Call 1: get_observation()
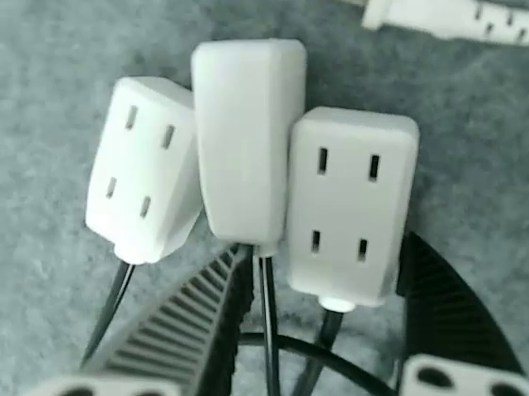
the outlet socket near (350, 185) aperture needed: 3 cm
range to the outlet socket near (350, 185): 12 cm
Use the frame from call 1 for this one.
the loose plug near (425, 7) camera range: 12 cm
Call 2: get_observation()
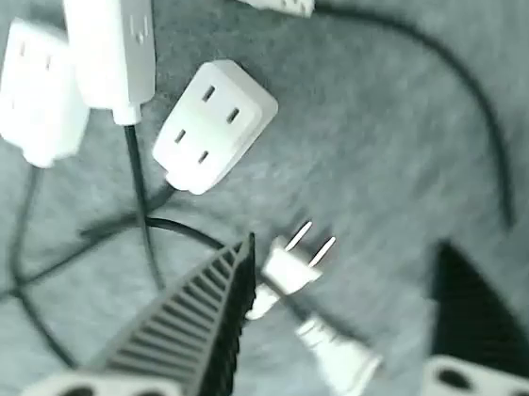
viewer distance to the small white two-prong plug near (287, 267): 18 cm
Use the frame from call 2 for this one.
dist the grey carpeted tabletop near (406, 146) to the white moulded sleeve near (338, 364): 10 cm
